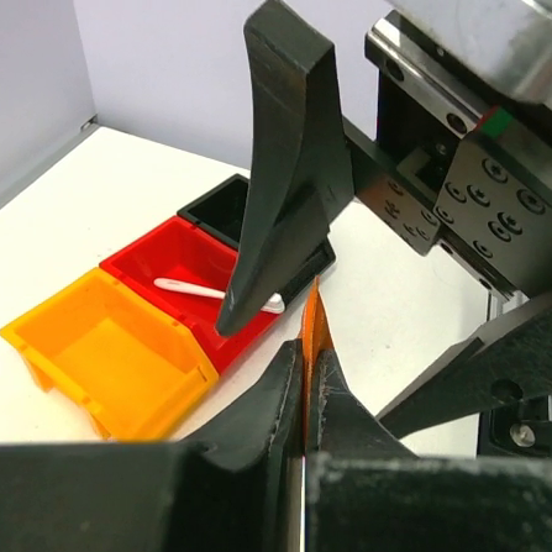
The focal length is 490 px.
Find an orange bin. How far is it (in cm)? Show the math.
Location: (122, 358)
Opposite edges: (50, 299), (179, 418)
Size in the image = √((179 - 50)² + (418 - 299)²) = 176 px
Real size ≈ 18.3 cm
Distance = focal length · real size / size in the image = 490 · 18.3 / 176 = 50.9 cm
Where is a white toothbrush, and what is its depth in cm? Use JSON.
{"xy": [179, 287], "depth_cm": 61.1}
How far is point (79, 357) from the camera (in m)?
0.546
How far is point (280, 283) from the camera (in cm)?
19.3
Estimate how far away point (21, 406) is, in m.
0.503
